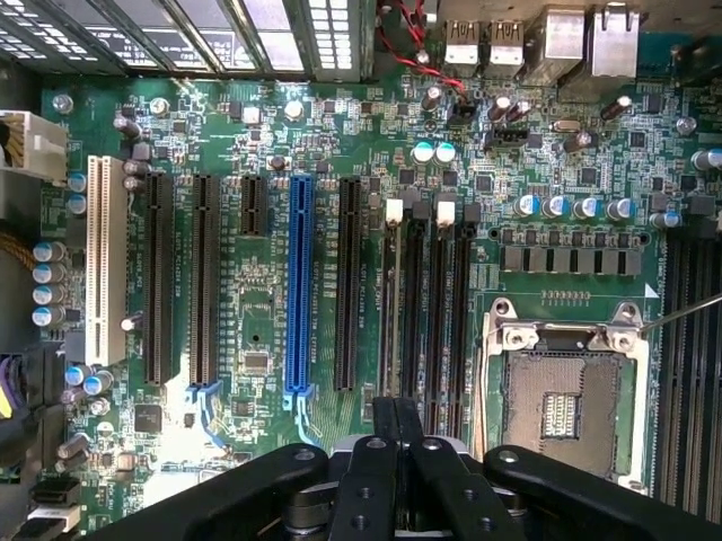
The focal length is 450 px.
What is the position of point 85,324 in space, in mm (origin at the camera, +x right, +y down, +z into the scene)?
(-120, 21, 193)

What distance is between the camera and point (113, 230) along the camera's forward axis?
18.2 centimetres

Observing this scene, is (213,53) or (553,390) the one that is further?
(553,390)

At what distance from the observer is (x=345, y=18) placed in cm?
14.0

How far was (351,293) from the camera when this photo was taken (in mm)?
190

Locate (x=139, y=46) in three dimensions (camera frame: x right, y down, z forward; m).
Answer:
(-0.084, -0.087, 0.166)

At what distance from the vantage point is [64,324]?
193mm

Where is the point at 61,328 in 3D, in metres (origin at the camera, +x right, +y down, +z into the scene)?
(-0.131, 0.023, 0.193)

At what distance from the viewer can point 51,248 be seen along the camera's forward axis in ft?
0.61

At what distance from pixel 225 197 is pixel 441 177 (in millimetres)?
95

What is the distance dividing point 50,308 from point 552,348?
0.22 m

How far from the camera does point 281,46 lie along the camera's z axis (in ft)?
0.55

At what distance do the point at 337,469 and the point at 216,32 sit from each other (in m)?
0.15

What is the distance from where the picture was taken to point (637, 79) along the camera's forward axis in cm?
19.0

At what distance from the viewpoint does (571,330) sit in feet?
0.63

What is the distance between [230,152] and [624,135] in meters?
0.17

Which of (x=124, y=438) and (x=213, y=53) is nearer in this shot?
(x=213, y=53)

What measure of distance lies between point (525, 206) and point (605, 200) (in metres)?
0.04

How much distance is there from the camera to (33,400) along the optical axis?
17.5cm

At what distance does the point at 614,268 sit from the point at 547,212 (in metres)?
0.04
